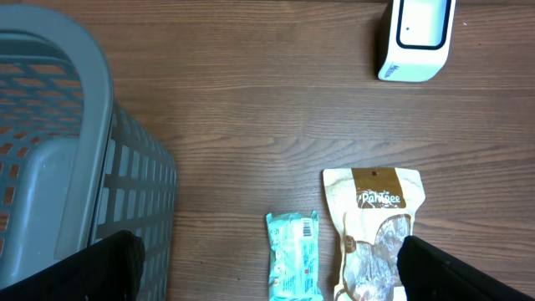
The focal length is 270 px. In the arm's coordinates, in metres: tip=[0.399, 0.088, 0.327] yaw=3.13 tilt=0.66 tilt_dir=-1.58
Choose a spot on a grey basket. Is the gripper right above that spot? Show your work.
Grey basket: pixel (88, 170)
Where the gripper would land: (268, 216)
Error right in the image ≈ -0.100 m
Error up in the image ≈ 0.033 m
Image right, in the arm's axes = (cos(yaw), sin(yaw)) = (cos(3.13), sin(3.13)) = (-1.000, 0.012)
Image up, in the arm's axes = (-sin(yaw), cos(yaw)) = (-0.012, -1.000)
Move = error right × image right + error up × image up = -0.100 × (-1.000, 0.012) + 0.033 × (-0.012, -1.000) = (0.100, -0.034) m
Goal = tip + move = (0.399, 0.088) + (0.100, -0.034) = (0.499, 0.054) m
Distance to move = √(0.100² + (-0.034)²) = 0.106 m
Lined up (within 0.02 m)? 0.106 ≥ 0.02, so no
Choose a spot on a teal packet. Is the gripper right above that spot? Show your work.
Teal packet: pixel (292, 228)
Where the gripper would land: (268, 216)
Error right in the image ≈ 0.036 m
Error up in the image ≈ -0.017 m
Image right, in the arm's axes = (cos(yaw), sin(yaw)) = (cos(3.13), sin(3.13)) = (-1.000, 0.012)
Image up, in the arm's axes = (-sin(yaw), cos(yaw)) = (-0.012, -1.000)
Move = error right × image right + error up × image up = 0.036 × (-1.000, 0.012) + (-0.017) × (-0.012, -1.000) = (-0.036, 0.017) m
Goal = tip + move = (0.399, 0.088) + (-0.036, 0.017) = (0.363, 0.105) m
Distance to move = √((-0.036)² + 0.017²) = 0.040 m
Lined up (within 0.02 m)? 0.040 ≥ 0.02, so no
